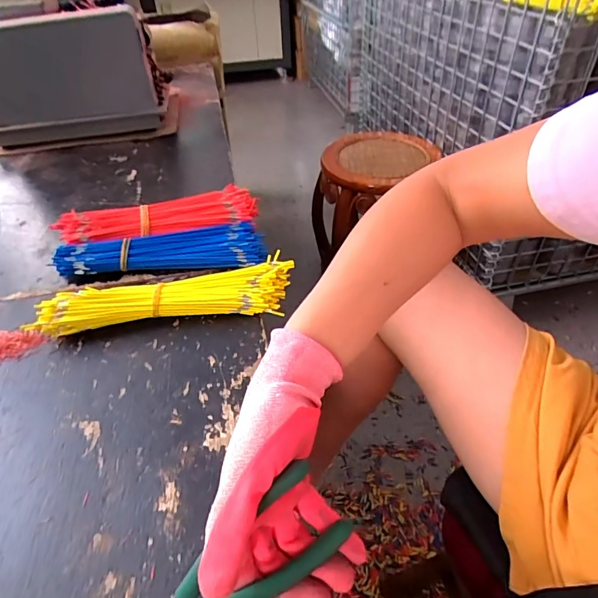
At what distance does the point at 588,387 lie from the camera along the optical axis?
0.434 meters

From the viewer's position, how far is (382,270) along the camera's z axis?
319 millimetres

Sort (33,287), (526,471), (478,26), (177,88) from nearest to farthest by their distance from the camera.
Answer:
(526,471), (33,287), (478,26), (177,88)

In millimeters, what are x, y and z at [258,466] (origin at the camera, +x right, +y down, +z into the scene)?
(-21, 88, 225)

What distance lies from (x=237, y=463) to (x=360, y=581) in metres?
0.695

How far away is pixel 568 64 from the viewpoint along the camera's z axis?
77.2cm

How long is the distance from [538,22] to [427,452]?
850 mm

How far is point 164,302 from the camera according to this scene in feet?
1.483

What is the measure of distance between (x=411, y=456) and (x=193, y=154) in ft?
2.488

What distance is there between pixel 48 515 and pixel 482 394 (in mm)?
414

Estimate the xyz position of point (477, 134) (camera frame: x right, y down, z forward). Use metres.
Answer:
(0.413, -0.379, 0.990)

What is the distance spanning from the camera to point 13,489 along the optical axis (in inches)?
13.19

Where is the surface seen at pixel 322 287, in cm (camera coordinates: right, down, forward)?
(1.7, -0.8, 30.8)

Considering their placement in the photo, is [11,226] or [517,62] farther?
[517,62]

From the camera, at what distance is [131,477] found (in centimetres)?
34.1

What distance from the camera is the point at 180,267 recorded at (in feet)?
1.709

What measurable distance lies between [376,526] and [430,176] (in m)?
0.730

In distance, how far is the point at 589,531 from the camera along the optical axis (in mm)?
330

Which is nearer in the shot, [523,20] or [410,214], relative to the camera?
[410,214]

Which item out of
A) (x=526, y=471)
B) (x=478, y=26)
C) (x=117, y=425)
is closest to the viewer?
(x=117, y=425)

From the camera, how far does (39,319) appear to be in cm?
43.8

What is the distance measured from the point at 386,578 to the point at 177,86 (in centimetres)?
113.5

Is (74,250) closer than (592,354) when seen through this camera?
Yes
